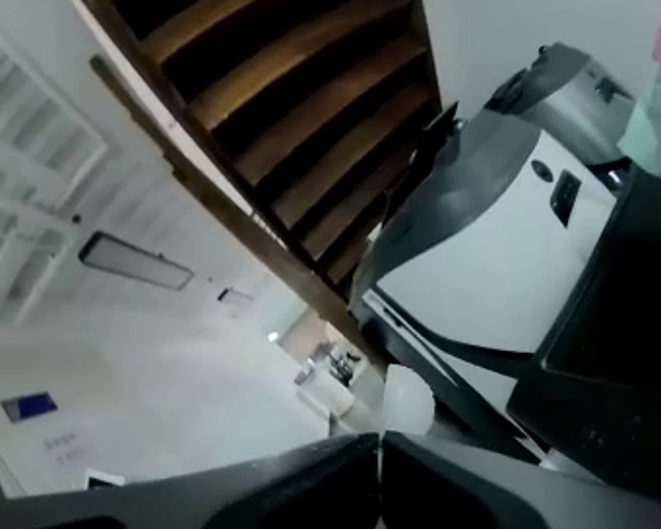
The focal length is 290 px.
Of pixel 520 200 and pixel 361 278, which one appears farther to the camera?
pixel 361 278

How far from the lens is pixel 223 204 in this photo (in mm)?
1662

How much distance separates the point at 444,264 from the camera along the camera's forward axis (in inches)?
17.84

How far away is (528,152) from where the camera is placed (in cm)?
45.5

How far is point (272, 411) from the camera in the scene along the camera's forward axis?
315.6 centimetres

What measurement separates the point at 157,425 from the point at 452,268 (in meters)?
2.15

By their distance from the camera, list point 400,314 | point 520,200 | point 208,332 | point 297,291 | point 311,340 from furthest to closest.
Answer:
point 311,340 → point 208,332 → point 297,291 → point 400,314 → point 520,200

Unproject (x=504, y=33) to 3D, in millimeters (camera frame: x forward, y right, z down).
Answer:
(1001, 736, -1076)

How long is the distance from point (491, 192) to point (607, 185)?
665 millimetres

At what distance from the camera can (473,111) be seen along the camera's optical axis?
58.20 inches

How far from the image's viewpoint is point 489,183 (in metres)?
0.42

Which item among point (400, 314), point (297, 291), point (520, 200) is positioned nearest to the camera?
point (520, 200)

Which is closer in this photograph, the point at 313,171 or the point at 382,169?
the point at 313,171

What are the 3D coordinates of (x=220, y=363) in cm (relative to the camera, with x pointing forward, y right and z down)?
(324.3, -130.2, 111.7)

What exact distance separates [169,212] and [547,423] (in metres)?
2.67

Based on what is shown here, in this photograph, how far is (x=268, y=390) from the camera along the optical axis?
3.59 meters

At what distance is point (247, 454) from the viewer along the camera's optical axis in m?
2.15

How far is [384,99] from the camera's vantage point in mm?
1505

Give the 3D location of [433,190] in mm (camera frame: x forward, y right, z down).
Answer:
(462, 168, -126)

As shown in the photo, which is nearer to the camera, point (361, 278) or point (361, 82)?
point (361, 278)

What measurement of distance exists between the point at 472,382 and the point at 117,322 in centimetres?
276.0

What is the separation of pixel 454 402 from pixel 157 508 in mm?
868

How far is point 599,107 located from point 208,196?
6.043ft
